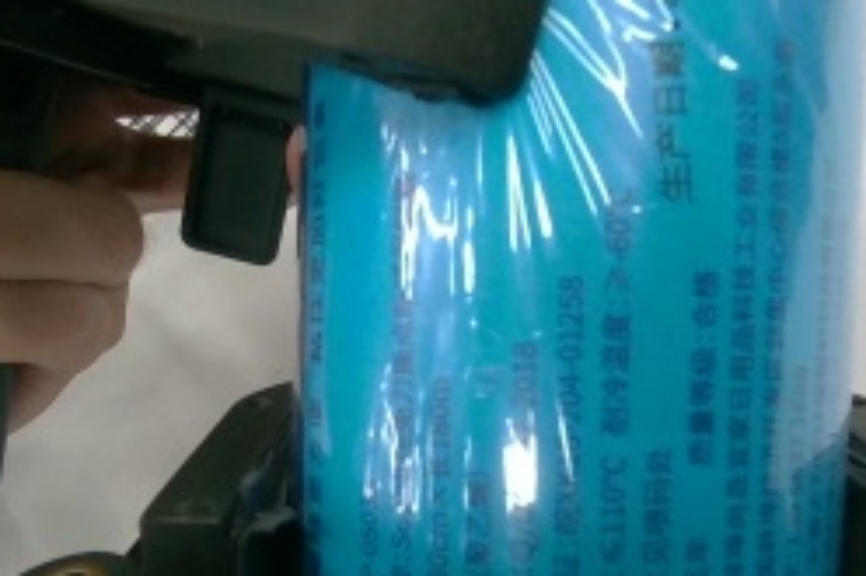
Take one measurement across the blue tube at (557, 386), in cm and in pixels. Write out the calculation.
Real size: about 4.9 cm
Endpoints: (301, 382), (846, 391)
Size in pixels = sqrt((846 - 301)^2 + (391 - 382)^2) = 545 px
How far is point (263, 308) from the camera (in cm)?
25.1
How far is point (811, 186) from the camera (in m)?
0.060
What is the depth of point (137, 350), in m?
0.263
